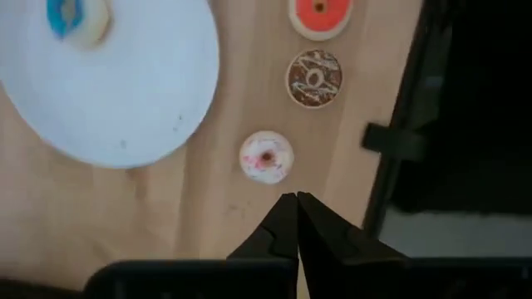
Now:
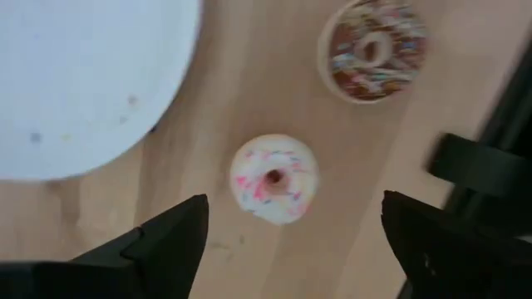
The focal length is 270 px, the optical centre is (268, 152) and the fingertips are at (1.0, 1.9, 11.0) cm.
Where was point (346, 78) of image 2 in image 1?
[302, 95]
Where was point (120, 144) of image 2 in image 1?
[173, 143]
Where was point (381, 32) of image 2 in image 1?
[317, 68]
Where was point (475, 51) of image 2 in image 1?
[377, 74]
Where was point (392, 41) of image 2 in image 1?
[323, 72]
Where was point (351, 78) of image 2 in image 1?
[305, 94]
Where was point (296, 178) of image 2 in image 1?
[279, 154]
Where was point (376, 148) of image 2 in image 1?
[327, 134]
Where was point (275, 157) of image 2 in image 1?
[266, 143]
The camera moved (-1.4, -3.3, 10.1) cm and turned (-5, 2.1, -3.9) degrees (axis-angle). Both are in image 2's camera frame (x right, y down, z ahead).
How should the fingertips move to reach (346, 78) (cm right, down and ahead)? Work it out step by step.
In image 1: (302, 95)
Lens distortion: small
Corrected for the turn = (302, 95) rotated by (5, -2.1, 3.9) degrees = (297, 72)
Shift in x = 297 − 346 = -49 px
Pixels from centre = 297 − 268 = 29 px
Depth = (focal length × move right − pixels from centre × move ahead) / shift = (270 × (-1.4) − 29 × 10.1) / (-49) = (-378 − 292.9) / (-49) = -670.9 / (-49) = 13.7 cm
Right of the camera = (x − centre x) × depth / focal length = (346 − 268) × 13.7 / 270 = 4.0 cm
Down from the camera = (y − centre y) × depth / focal length = (78 − 152) × 13.7 / 270 = -3.8 cm
Offset = (right, down, depth) − fingertips = (4.0, -3.8, 13.7) − (1.0, 1.9, 11.0) = (3.0, -5.7, 2.7) cm
Between the fingers? no
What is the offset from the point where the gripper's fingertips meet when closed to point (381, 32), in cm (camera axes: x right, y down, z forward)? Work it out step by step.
In image 1: (317, 68)
Lens distortion: small
Corrected for the turn = (317, 68) rotated by (5, -2.1, 3.9) degrees = (315, 45)
Shift in x = 315 − 381 = -66 px
Pixels from centre = 315 − 268 = 47 px
Depth = (focal length × move right − pixels from centre × move ahead) / shift = (270 × (-1.4) − 47 × 10.1) / (-66) = (-378 − 474.7) / (-66) = -852.7 / (-66) = 12.9 cm
Right of the camera = (x − centre x) × depth / focal length = (381 − 268) × 12.9 / 270 = 5.4 cm
Down from the camera = (y − centre y) × depth / focal length = (32 − 152) × 12.9 / 270 = -5.7 cm
Offset = (right, down, depth) − fingertips = (5.4, -5.7, 12.9) − (1.0, 1.9, 11.0) = (4.4, -7.6, 1.9) cm
Between the fingers? no
